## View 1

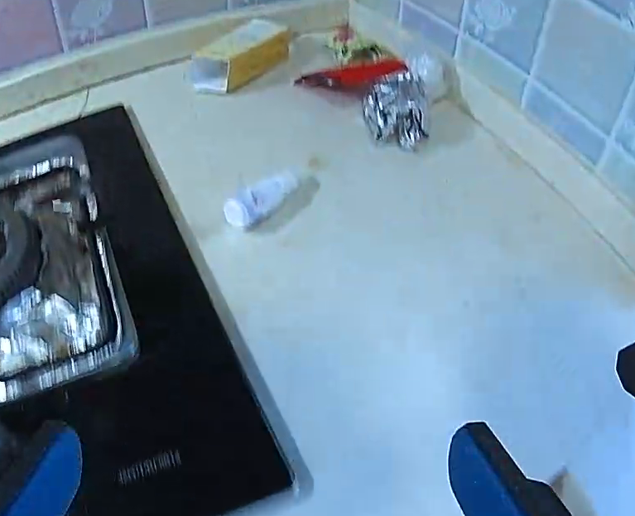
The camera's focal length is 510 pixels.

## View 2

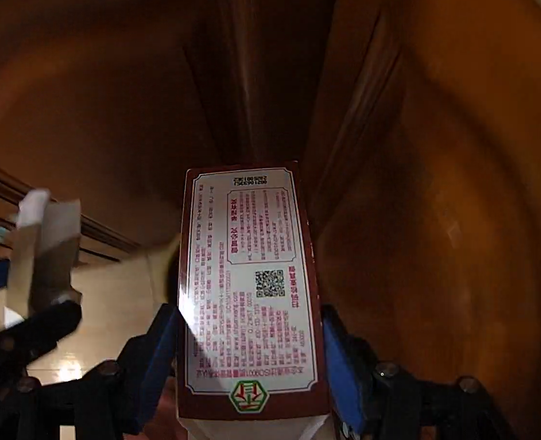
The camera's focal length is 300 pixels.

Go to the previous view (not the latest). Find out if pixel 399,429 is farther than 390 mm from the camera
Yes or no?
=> No
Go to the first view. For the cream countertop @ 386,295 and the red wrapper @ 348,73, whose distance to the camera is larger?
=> The red wrapper
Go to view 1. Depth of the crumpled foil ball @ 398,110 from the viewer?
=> 431 mm
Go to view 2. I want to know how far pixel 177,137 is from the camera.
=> 247 mm
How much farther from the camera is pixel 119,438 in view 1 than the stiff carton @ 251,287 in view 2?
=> 149 mm
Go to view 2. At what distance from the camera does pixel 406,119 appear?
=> 127 mm
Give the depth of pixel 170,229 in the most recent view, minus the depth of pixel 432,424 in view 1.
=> 259 mm
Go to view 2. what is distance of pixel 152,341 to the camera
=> 87 mm
